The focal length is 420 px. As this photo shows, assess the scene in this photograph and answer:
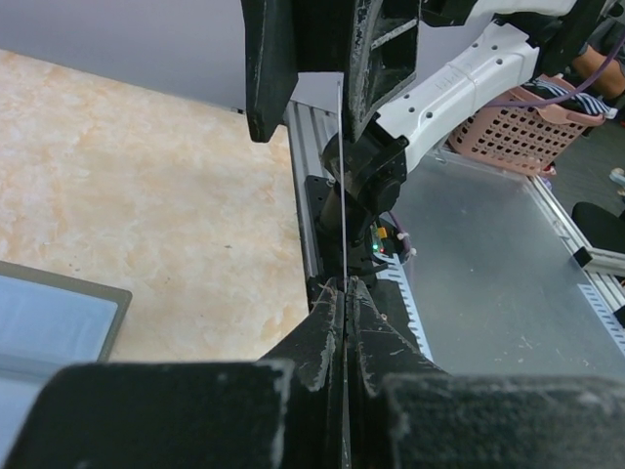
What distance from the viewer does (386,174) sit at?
0.427m

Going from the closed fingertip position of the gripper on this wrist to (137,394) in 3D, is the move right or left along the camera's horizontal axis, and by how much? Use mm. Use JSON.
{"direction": "left", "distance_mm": 25}

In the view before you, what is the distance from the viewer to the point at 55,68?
580 mm

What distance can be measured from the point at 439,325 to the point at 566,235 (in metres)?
0.454

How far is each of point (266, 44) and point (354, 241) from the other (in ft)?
1.223

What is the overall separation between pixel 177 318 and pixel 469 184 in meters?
0.587

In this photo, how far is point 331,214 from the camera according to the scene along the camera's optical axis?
19.82 inches

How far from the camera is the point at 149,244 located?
0.433 metres

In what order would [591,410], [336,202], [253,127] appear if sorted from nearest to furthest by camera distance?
[591,410]
[253,127]
[336,202]

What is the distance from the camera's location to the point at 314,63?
0.663 ft

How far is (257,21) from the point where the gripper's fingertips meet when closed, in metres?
0.097

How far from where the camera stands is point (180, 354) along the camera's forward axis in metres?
0.363

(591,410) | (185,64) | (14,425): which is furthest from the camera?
(185,64)

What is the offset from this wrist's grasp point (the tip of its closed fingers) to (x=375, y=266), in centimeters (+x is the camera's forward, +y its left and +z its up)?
(36.5, -6.6, -2.0)

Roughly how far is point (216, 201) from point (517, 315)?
41.7 centimetres

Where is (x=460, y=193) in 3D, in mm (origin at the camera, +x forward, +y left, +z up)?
(727, -262, 72)

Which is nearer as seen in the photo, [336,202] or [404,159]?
[404,159]

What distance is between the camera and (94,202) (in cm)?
44.6

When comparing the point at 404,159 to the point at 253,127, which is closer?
the point at 253,127

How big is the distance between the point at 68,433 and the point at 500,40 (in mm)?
523

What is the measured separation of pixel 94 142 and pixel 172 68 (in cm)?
22.8

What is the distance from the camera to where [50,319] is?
0.323 m

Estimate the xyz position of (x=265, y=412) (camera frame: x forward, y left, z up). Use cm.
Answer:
(3.2, 0.3, -1.3)

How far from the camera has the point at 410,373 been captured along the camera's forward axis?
0.109 feet

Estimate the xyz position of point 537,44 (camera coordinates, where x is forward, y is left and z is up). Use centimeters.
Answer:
(43.4, -24.3, 20.5)

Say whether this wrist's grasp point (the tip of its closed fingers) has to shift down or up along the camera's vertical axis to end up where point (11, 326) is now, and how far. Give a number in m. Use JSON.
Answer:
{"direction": "down", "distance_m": 0.046}

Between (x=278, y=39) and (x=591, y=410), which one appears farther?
(x=278, y=39)
